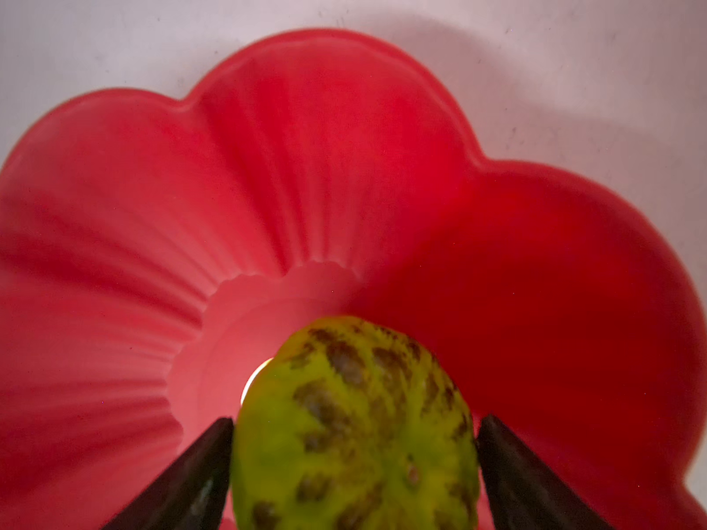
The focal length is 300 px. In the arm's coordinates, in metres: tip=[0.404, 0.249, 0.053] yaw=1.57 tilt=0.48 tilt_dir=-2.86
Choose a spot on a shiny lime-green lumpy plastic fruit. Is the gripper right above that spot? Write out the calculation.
Shiny lime-green lumpy plastic fruit: at (353, 426)
Going straight down, the gripper lands at: (354, 433)
Offset right in the image ≈ 0.004 m
Offset up in the image ≈ 0.016 m
Image right, in the arm's axes = (cos(yaw), sin(yaw)) = (cos(1.57), sin(1.57)) = (0.001, 1.000)
Image up, in the arm's axes = (-sin(yaw), cos(yaw)) = (-1.000, 0.001)
Move = offset right × image right + offset up × image up = 0.004 × (0.001, 1.000) + 0.016 × (-1.000, 0.001) = (-0.016, 0.004) m
New position = tip + move = (0.404, 0.249) + (-0.016, 0.004) = (0.388, 0.253) m
Length of the move = √((-0.016)² + 0.004²) = 0.016 m
Lined up (within 0.02 m)? 0.016 < 0.02, so yes
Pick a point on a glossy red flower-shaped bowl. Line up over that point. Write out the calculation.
Glossy red flower-shaped bowl: at (271, 161)
Going straight down, the gripper lands at: (354, 433)
Offset right in the image ≈ -0.029 m
Offset up in the image ≈ 0.084 m
Image right, in the arm's axes = (cos(yaw), sin(yaw)) = (cos(1.57), sin(1.57)) = (0.001, 1.000)
Image up, in the arm's axes = (-sin(yaw), cos(yaw)) = (-1.000, 0.001)
Move = offset right × image right + offset up × image up = -0.029 × (0.001, 1.000) + 0.084 × (-1.000, 0.001) = (-0.084, -0.029) m
New position = tip + move = (0.404, 0.249) + (-0.084, -0.029) = (0.320, 0.220) m
Length of the move = √((-0.084)² + (-0.029)²) = 0.089 m
Lined up before the move (within 0.02 m)? 0.089 ≥ 0.02, so no
